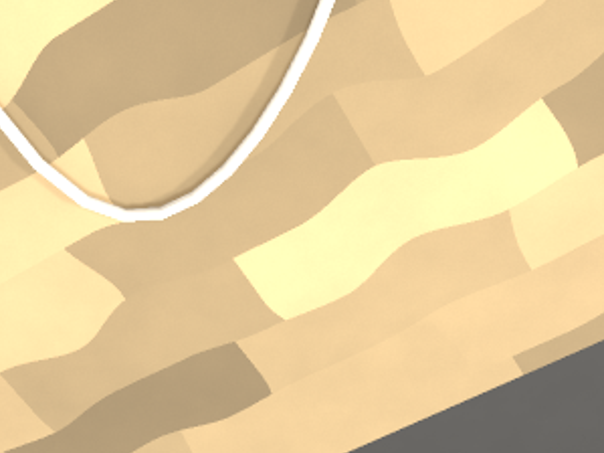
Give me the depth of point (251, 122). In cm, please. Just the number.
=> 36.1
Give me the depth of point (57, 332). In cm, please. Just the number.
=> 39.4
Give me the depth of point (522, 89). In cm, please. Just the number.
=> 36.8
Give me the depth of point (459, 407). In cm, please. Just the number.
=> 155.2
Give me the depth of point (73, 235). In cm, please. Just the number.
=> 37.4
